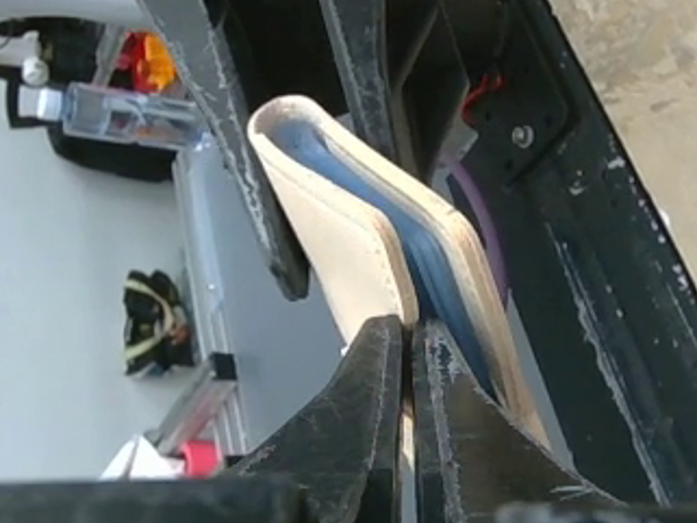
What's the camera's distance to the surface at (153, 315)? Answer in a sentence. Relative to the camera, the surface at (153, 315) sits at a depth of 271 cm.
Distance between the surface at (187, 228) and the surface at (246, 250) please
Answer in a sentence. The direct distance between the surface at (187, 228) and the surface at (246, 250) works out to 18 cm.
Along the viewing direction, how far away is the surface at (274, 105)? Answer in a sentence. In camera coordinates, the surface at (274, 105) has a depth of 18 cm.
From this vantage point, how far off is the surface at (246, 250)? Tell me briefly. The surface at (246, 250) is at a depth of 86 cm.
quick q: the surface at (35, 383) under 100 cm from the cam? No.
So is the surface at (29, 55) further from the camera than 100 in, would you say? No.
